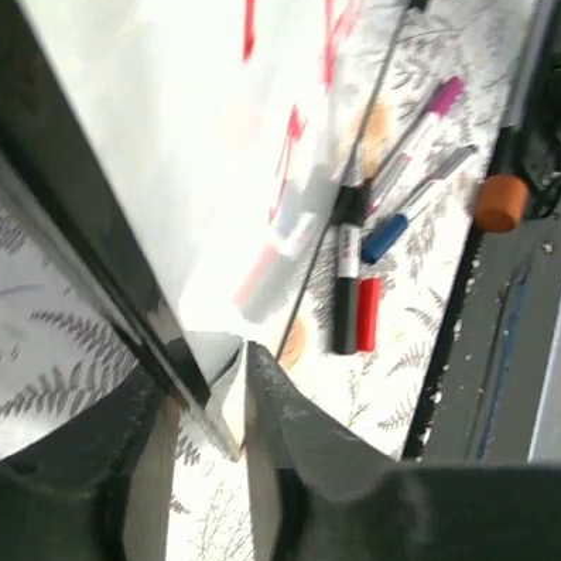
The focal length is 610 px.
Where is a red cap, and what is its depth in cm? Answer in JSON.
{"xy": [370, 284], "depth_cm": 33.3}
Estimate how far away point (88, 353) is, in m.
0.240
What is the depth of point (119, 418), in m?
0.095
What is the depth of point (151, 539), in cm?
11.4
